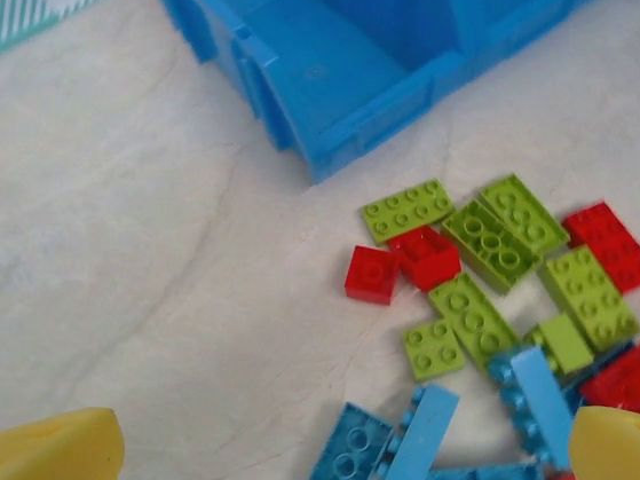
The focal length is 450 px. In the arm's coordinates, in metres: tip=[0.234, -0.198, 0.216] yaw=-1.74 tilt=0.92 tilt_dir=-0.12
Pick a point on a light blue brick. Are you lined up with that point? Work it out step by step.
Light blue brick: pixel (402, 472)
Spot straight below the gripper: (365, 467)
Error right in the picture ≈ 0.020 m
Error up in the picture ≈ -0.004 m
Picture right, in the arm's axes = (cos(yaw), sin(yaw)) = (cos(-1.74), sin(-1.74)) = (-0.168, -0.986)
Picture up, in the arm's axes = (-sin(yaw), cos(yaw)) = (0.986, -0.168)
Move = error right × picture right + error up × picture up = 0.020 × (-0.168, -0.986) + (-0.004) × (0.986, -0.168) = (-0.007, -0.019) m
Goal = tip + move = (0.234, -0.198) + (-0.007, -0.019) = (0.227, -0.217) m
Length of the move = √((-0.007)² + (-0.019)²) = 0.02025 m
Lined up (within 0.02 m)? 0.02025 ≥ 0.02, so no
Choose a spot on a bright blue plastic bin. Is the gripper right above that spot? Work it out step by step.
Bright blue plastic bin: pixel (337, 64)
Spot straight below the gripper: (365, 467)
Error right in the picture ≈ -0.017 m
Error up in the picture ≈ 0.329 m
Picture right, in the arm's axes = (cos(yaw), sin(yaw)) = (cos(-1.74), sin(-1.74)) = (-0.168, -0.986)
Picture up, in the arm's axes = (-sin(yaw), cos(yaw)) = (0.986, -0.168)
Move = error right × picture right + error up × picture up = -0.017 × (-0.168, -0.986) + 0.329 × (0.986, -0.168) = (0.327, -0.039) m
Goal = tip + move = (0.234, -0.198) + (0.327, -0.039) = (0.561, -0.237) m
Length of the move = √(0.327² + (-0.039)²) = 0.329 m
Lined up (within 0.02 m)? 0.329 ≥ 0.02, so no
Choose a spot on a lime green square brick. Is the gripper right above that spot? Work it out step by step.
Lime green square brick: pixel (575, 280)
Spot straight below the gripper: (365, 467)
Error right in the picture ≈ 0.139 m
Error up in the picture ≈ 0.108 m
Picture right, in the arm's axes = (cos(yaw), sin(yaw)) = (cos(-1.74), sin(-1.74)) = (-0.168, -0.986)
Picture up, in the arm's axes = (-sin(yaw), cos(yaw)) = (0.986, -0.168)
Move = error right × picture right + error up × picture up = 0.139 × (-0.168, -0.986) + 0.108 × (0.986, -0.168) = (0.083, -0.155) m
Goal = tip + move = (0.234, -0.198) + (0.083, -0.155) = (0.317, -0.353) m
Length of the move = √(0.083² + (-0.155)²) = 0.176 m
Lined up (within 0.02 m)? 0.176 ≥ 0.02, so no
